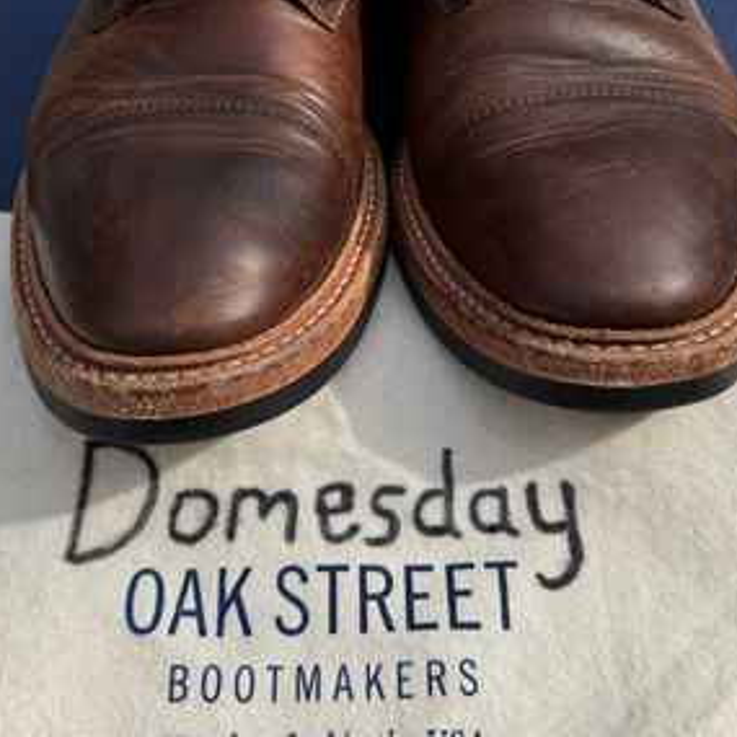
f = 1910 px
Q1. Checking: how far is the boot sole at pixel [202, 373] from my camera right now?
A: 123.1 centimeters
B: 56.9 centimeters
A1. B

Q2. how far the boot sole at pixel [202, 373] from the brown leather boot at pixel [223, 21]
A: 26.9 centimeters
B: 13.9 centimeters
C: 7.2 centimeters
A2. B

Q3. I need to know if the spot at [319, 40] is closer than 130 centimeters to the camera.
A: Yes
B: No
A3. A

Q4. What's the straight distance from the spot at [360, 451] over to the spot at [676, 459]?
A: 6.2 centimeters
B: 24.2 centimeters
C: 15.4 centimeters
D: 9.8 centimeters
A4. D

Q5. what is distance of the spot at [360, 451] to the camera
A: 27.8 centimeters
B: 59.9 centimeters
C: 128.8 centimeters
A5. B

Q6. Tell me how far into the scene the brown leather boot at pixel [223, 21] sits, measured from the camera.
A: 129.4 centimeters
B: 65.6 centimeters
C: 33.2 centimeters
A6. B

